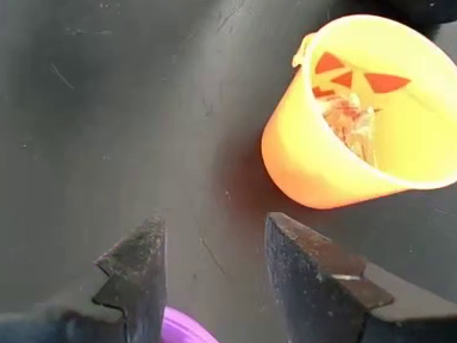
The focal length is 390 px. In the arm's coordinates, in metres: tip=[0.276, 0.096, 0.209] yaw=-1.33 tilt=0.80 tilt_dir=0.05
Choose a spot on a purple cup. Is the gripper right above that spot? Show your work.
Purple cup: pixel (185, 336)
Going straight down, the gripper lands at: (139, 305)
Gap right in the image ≈ 0.015 m
Gap up in the image ≈ -0.023 m
Image right, in the arm's axes = (cos(yaw), sin(yaw)) = (cos(-1.33), sin(-1.33)) = (0.238, -0.971)
Image up, in the arm's axes = (-sin(yaw), cos(yaw)) = (0.971, 0.238)
Move = gap right * image right + gap up * image up = 0.015 * (0.238, -0.971) + (-0.023) * (0.971, 0.238) = (-0.019, -0.020) m
Target = tip + move = (0.276, 0.096) + (-0.019, -0.020) = (0.257, 0.076) m
Distance to move = sqrt((-0.019)^2 + (-0.020)^2) = 0.028 m
Lined up (within 0.02 m)? 0.028 >= 0.02, so no
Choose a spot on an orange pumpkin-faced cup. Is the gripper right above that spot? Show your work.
Orange pumpkin-faced cup: pixel (367, 58)
Going straight down, the gripper lands at: (139, 305)
Gap right in the image ≈ 0.180 m
Gap up in the image ≈ 0.200 m
Image right, in the arm's axes = (cos(yaw), sin(yaw)) = (cos(-1.33), sin(-1.33)) = (0.238, -0.971)
Image up, in the arm's axes = (-sin(yaw), cos(yaw)) = (0.971, 0.238)
Move = gap right * image right + gap up * image up = 0.180 * (0.238, -0.971) + 0.200 * (0.971, 0.238) = (0.237, -0.127) m
Target = tip + move = (0.276, 0.096) + (0.237, -0.127) = (0.513, -0.031) m
Distance to move = sqrt(0.237^2 + (-0.127)^2) = 0.269 m
Lined up (within 0.02 m)? 0.269 >= 0.02, so no
